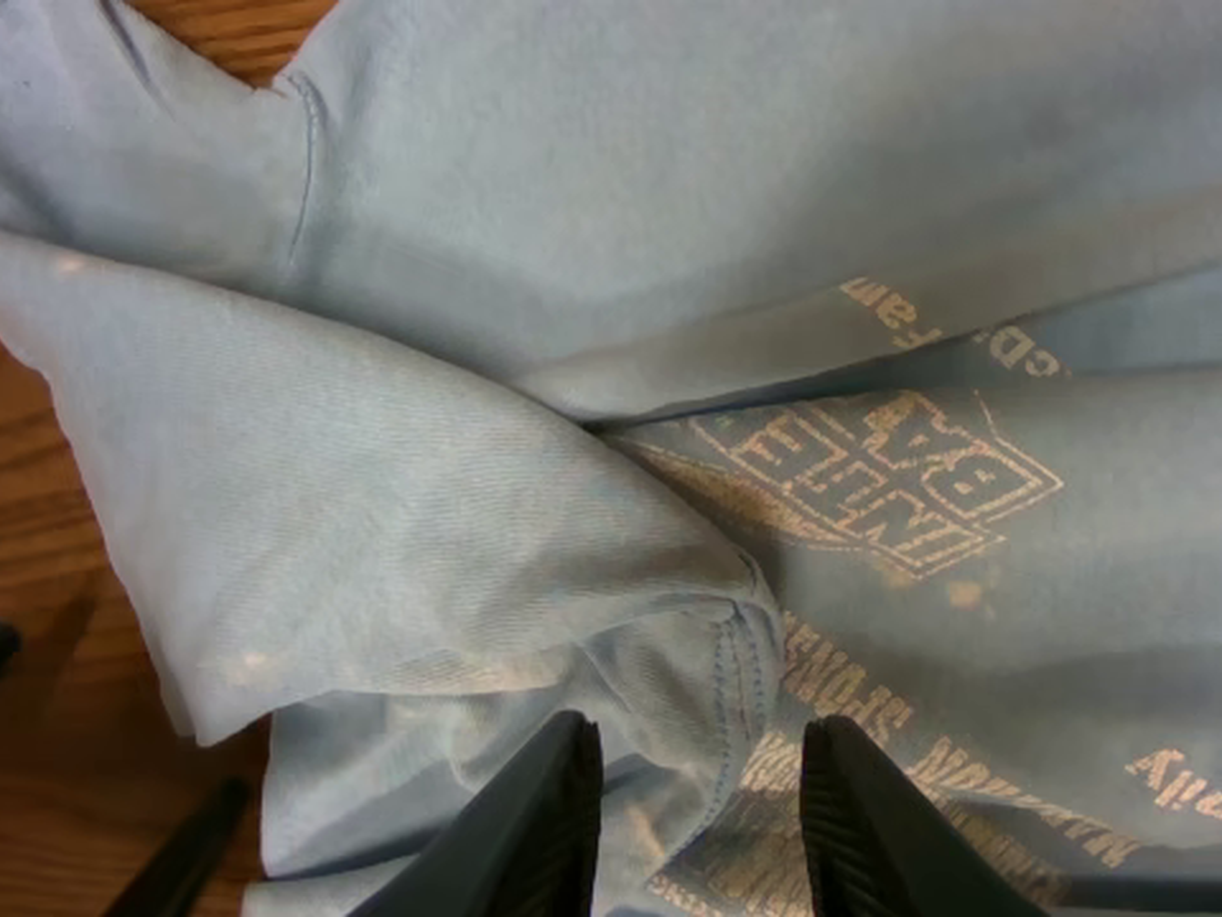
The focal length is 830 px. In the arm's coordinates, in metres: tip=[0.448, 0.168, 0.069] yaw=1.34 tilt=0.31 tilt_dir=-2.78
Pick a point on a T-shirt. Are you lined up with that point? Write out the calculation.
T-shirt: at (1006, 284)
Spot straight below the gripper: (755, 591)
Error right in the image ≈ 0.043 m
Error up in the image ≈ 0.055 m
Image right, in the arm's axes = (cos(yaw), sin(yaw)) = (cos(1.34), sin(1.34)) = (0.229, 0.973)
Image up, in the arm's axes = (-sin(yaw), cos(yaw)) = (-0.973, 0.229)
Move = error right · image right + error up · image up = 0.043 · (0.229, 0.973) + 0.055 · (-0.973, 0.229) = (-0.044, 0.054) m
Target = tip + move = (0.448, 0.168) + (-0.044, 0.054) = (0.404, 0.222) m
Distance to move = √((-0.044)² + 0.054²) = 0.070 m
Lined up (within 0.02 m)? 0.070 ≥ 0.02, so no
